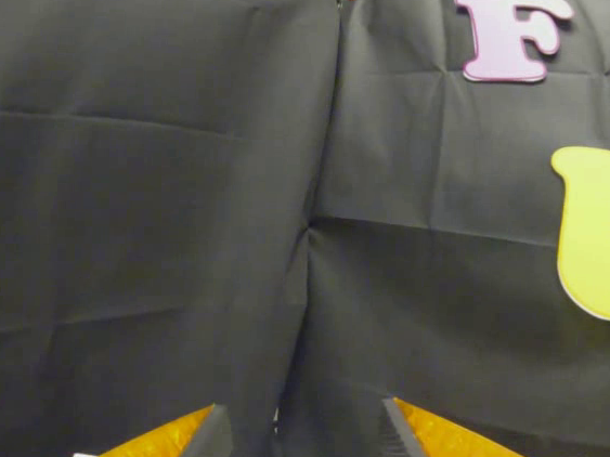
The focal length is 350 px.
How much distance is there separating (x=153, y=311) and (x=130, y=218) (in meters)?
0.214

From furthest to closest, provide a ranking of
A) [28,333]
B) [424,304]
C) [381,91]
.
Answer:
[381,91] → [424,304] → [28,333]

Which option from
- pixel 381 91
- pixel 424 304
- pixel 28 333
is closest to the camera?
pixel 28 333

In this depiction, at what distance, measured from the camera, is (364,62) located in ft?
2.622

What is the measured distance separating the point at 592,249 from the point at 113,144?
893mm

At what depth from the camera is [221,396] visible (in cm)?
70.8

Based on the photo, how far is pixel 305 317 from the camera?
83.7cm

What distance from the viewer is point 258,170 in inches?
29.45

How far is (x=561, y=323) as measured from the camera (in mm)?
473

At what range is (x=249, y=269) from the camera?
2.447 ft

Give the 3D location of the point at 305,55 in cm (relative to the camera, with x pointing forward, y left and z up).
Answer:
(80.2, 0.0, 51.5)

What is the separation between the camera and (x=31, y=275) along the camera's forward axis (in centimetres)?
47.3

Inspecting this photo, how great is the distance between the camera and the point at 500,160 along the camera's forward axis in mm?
583

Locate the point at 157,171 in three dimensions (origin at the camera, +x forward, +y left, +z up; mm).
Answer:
(618, 283, 129)

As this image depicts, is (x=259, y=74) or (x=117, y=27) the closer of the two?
(x=117, y=27)

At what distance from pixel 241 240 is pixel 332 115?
0.437 meters

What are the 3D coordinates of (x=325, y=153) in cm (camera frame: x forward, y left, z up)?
(85.2, -5.2, 21.6)

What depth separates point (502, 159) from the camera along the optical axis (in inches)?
22.87

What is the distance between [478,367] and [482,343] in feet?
0.183

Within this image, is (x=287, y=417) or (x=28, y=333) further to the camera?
(x=287, y=417)

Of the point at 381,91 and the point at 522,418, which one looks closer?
the point at 522,418

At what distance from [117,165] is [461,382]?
0.819 meters

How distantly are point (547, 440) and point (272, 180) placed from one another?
2.874 feet
